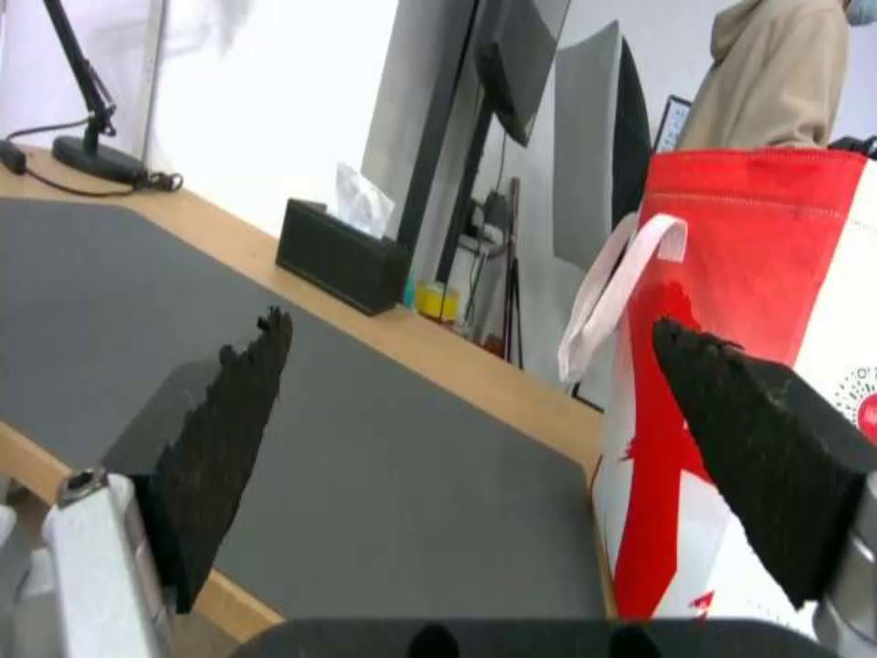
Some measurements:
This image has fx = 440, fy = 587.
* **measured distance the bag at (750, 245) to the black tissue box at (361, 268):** 593mm.
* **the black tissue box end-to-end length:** 237mm.
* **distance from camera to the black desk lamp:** 816mm.
